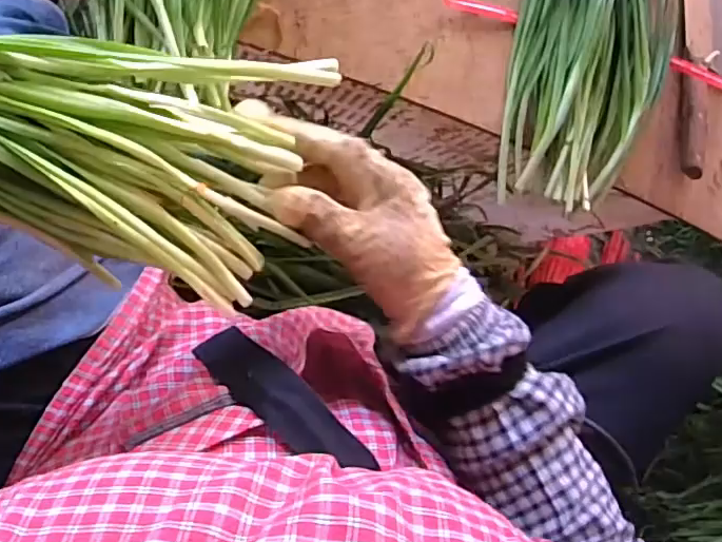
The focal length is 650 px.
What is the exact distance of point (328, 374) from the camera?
1.319ft

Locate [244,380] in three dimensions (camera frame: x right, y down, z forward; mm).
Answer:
(-63, 62, 355)

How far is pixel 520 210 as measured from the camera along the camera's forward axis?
836mm

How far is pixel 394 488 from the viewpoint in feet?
0.84

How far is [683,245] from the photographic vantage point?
1.02 metres

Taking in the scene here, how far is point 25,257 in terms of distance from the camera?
1.217ft

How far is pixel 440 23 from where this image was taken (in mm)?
499

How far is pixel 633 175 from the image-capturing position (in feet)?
1.85

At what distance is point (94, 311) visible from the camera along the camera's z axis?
0.40 meters

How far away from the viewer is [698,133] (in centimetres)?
55.8

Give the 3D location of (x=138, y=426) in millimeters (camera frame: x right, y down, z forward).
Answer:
(-120, 89, 340)

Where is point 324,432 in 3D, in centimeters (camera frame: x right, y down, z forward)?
(-1.6, 8.3, 32.6)
